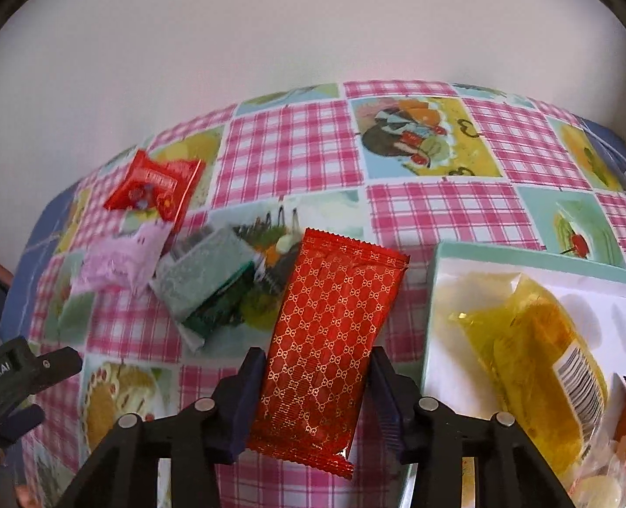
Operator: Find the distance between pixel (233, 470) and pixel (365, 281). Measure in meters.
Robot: 0.119
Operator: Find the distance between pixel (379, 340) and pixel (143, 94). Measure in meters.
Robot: 0.374
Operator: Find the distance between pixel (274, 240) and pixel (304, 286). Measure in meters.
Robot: 0.070
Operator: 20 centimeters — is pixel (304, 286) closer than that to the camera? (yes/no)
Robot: yes
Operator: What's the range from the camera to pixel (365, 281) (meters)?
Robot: 0.108
